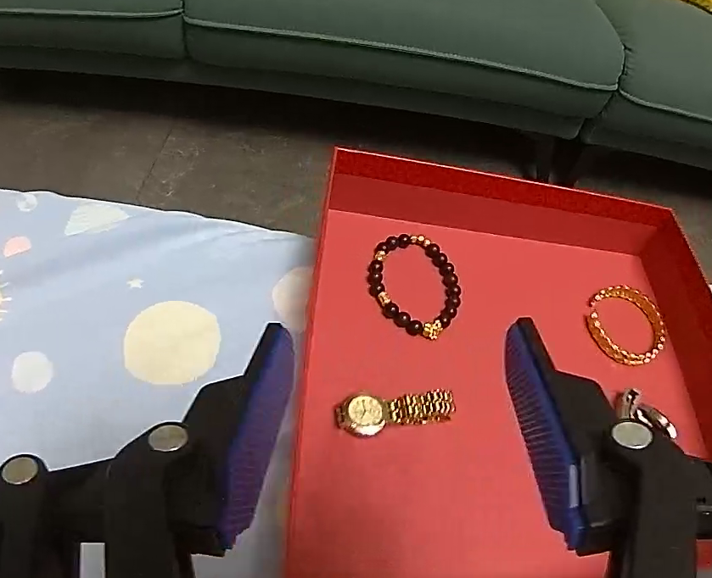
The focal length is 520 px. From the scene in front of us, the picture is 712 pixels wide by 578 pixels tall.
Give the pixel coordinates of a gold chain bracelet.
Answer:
(626, 325)

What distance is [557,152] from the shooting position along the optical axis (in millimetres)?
996

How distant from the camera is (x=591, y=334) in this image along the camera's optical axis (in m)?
0.30

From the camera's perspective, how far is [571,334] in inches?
11.87

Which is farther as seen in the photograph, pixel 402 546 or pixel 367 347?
pixel 367 347

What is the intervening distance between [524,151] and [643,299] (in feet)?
2.78

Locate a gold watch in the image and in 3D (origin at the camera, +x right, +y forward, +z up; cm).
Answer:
(391, 410), at (1.6, 24.7, -5.8)

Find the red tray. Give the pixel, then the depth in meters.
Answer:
(512, 513), 0.229 meters

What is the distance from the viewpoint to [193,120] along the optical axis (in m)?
0.98

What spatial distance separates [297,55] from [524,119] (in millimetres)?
396

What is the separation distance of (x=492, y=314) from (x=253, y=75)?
0.61 metres

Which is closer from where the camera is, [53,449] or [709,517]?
[709,517]

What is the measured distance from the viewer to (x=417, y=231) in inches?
13.12

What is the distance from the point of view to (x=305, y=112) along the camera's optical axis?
1.05 metres

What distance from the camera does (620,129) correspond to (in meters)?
0.81

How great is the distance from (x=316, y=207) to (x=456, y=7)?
403 millimetres

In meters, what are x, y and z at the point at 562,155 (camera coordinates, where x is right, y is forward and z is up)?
(0.416, 0.979, 0.263)

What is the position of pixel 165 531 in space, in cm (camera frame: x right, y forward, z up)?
(-2.6, 6.4, -3.4)

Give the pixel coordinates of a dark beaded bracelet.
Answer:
(414,286)

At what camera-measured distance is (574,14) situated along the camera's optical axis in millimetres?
722

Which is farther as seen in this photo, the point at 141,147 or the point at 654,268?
the point at 141,147
